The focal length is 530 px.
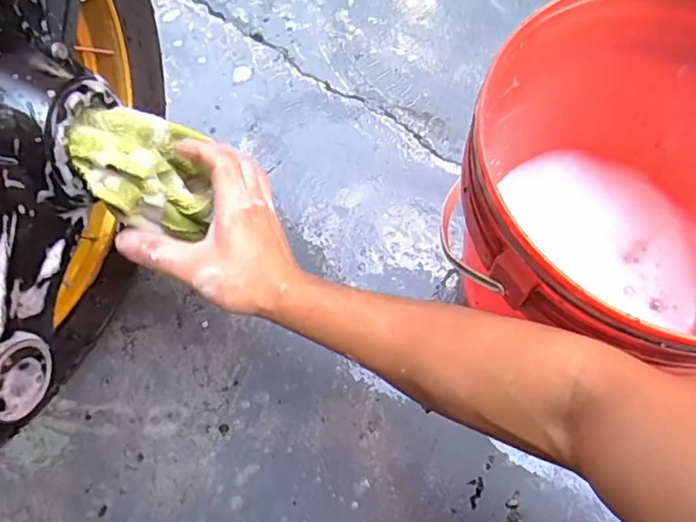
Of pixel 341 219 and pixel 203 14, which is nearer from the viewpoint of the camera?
pixel 341 219

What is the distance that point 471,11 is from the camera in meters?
0.861

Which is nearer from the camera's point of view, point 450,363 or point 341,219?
point 450,363

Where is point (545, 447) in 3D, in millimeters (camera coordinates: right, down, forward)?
(118, 110, 303)

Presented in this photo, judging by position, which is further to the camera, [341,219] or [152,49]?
[341,219]

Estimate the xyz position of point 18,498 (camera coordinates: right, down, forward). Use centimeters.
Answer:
(-36.7, 26.7, 65.5)

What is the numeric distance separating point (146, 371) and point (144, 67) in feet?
1.184

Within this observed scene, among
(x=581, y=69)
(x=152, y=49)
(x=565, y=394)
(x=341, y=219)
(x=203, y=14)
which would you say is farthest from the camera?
(x=203, y=14)

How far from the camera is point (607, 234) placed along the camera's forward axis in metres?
0.588

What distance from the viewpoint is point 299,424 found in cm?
64.7

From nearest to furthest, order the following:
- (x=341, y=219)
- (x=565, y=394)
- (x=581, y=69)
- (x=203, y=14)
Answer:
(x=565, y=394) < (x=581, y=69) < (x=341, y=219) < (x=203, y=14)

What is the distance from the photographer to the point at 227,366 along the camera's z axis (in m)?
0.684

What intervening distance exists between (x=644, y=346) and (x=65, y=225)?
1.358 feet

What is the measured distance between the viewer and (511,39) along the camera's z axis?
38.5 centimetres

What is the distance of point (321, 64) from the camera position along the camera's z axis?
848mm

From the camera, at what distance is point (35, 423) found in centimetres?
68.0

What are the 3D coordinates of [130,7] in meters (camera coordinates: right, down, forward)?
(-0.226, -0.268, 0.586)

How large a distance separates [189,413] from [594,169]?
1.851 feet

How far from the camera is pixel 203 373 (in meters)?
0.684

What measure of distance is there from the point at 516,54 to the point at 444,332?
8.98 inches

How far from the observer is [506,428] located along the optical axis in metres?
0.314

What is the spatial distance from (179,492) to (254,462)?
8.7 centimetres

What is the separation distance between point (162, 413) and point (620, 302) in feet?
1.812
